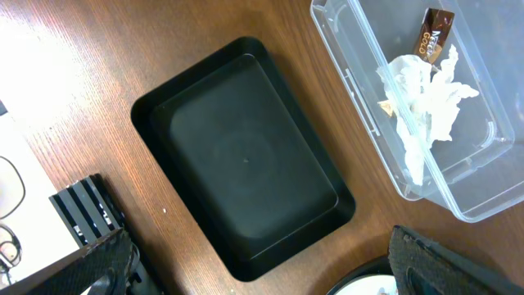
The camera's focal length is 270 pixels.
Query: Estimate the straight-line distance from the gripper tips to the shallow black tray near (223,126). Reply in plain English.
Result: The Euclidean distance from the gripper fingertips to the shallow black tray near (223,126) is 11 in.
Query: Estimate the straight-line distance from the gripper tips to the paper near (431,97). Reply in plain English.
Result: The Euclidean distance from the gripper fingertips to the paper near (431,97) is 13 in.
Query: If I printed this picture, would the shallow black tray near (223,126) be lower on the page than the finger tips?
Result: No.
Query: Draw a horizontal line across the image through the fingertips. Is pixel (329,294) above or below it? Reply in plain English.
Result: Pixel (329,294) appears below the fingertips in the image.
